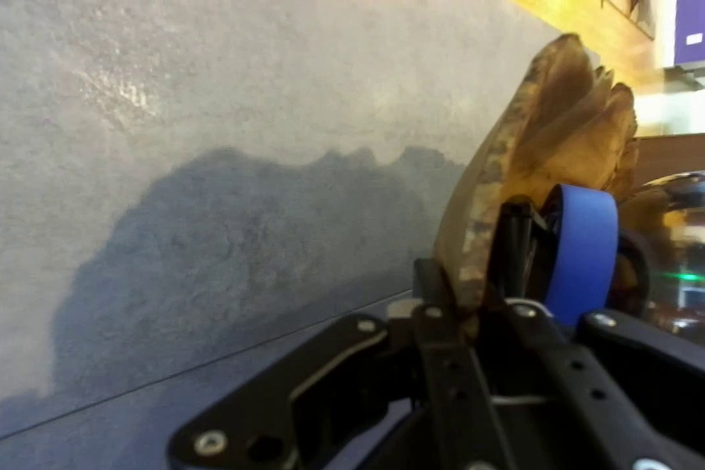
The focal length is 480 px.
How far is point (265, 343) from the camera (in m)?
0.23
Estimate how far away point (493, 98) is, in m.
0.41
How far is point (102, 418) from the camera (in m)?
0.18
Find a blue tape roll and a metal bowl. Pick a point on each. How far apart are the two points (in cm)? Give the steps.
Blue tape roll: at (582, 299), depth ≈ 19.7 cm
Metal bowl: at (695, 294), depth ≈ 19.3 cm
Difference in the image plane ≈ 4.4 cm
Depth difference = 19.7 - 19.3 = 0.4 cm
Total distance = √(difference in the image plane² + depth difference²) = √(4.4² + 0.4²) = 4.4 cm
